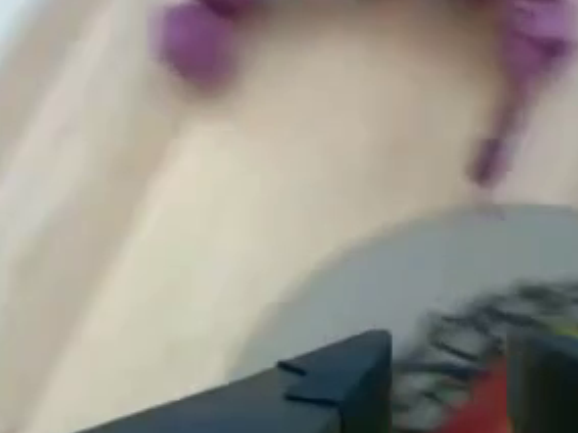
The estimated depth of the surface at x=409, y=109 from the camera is 16.5 inches.
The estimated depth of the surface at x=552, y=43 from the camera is 15.1 inches.
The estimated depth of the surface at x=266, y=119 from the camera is 16.9 inches.
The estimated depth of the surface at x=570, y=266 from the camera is 14.7 inches.
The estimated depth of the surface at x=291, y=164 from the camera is 16.4 inches.
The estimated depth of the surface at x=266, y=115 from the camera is 16.9 inches.
